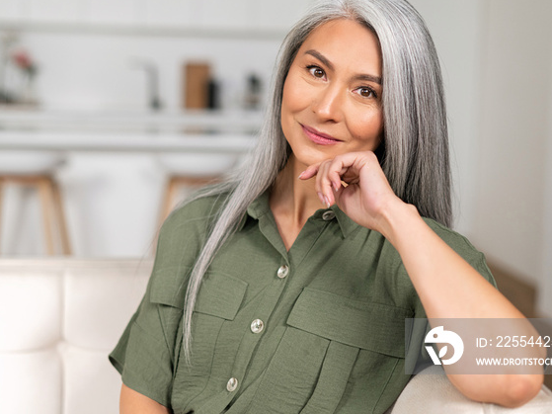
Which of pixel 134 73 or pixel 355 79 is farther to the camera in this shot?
pixel 134 73

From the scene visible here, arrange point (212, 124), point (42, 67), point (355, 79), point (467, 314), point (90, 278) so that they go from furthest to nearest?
1. point (42, 67)
2. point (212, 124)
3. point (90, 278)
4. point (355, 79)
5. point (467, 314)

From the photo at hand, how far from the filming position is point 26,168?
10.5 ft

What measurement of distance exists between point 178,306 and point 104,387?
0.33 metres

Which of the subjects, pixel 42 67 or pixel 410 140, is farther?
pixel 42 67

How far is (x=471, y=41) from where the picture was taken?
18.8 feet

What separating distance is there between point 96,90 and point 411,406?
530 centimetres

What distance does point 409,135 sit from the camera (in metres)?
1.14

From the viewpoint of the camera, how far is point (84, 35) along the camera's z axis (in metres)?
5.76

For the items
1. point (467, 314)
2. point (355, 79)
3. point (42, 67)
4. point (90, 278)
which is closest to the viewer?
point (467, 314)

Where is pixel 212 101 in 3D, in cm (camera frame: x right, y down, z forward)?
(-53, -89, 579)

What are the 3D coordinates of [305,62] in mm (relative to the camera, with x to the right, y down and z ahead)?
(50, -245, 1171)

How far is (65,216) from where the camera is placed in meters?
3.37

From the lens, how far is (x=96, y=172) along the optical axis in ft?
11.1

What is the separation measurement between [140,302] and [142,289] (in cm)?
14

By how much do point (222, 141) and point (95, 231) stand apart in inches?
30.8

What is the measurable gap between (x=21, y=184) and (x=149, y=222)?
64 cm

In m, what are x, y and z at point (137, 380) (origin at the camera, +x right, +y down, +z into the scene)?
(-0.23, 0.29, 1.16)

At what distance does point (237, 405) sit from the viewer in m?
1.10

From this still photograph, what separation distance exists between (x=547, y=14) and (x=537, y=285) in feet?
5.76

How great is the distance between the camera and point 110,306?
4.66ft

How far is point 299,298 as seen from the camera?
44.0 inches
